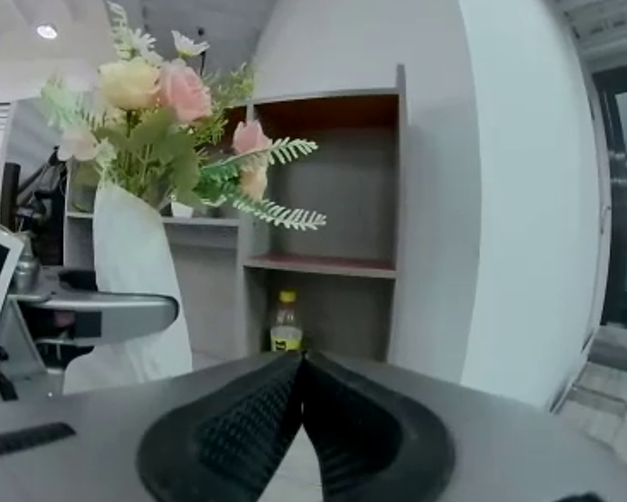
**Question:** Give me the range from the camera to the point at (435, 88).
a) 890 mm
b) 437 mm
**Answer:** b

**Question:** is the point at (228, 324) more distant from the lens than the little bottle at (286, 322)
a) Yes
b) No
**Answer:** a

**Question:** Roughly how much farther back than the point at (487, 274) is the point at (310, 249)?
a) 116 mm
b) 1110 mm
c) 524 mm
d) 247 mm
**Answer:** a

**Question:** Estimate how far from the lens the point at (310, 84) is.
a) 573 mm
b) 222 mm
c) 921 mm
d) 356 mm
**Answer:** c

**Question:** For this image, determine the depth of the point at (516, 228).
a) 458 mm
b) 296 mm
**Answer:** a

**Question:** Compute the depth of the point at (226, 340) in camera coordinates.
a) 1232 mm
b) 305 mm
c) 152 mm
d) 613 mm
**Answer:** d

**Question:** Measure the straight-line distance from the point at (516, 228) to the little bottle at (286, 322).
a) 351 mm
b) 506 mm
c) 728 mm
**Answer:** b

